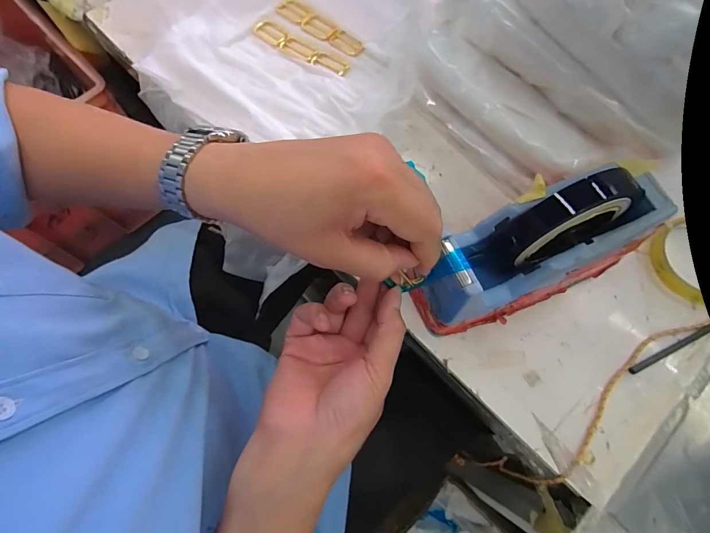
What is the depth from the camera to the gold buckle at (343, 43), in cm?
47.6
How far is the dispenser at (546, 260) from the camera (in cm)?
31.3
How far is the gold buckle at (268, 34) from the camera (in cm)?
48.3
